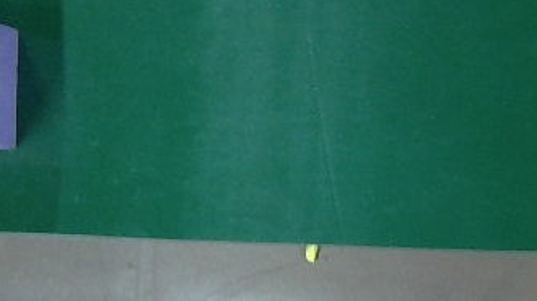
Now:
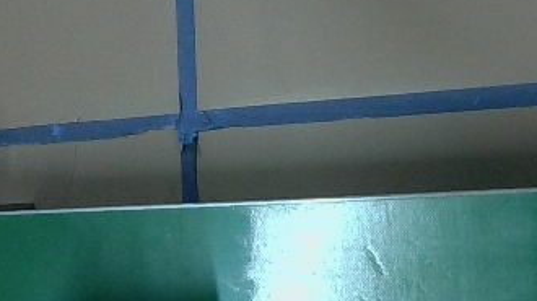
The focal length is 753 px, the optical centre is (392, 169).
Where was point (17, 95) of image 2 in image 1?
out of view
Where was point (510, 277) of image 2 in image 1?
out of view
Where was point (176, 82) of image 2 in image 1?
out of view
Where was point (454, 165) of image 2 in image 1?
out of view
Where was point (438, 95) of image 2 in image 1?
out of view
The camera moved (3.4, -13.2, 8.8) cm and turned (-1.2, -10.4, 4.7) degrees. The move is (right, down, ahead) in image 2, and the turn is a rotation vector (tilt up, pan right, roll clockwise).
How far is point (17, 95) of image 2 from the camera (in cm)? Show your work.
Same point in image 1: out of view, so can't triangulate
Estimated depth ~ 40.1 cm
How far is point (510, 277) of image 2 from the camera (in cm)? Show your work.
Same point in image 1: out of view, so can't triangulate
Estimated depth ~ 25.3 cm
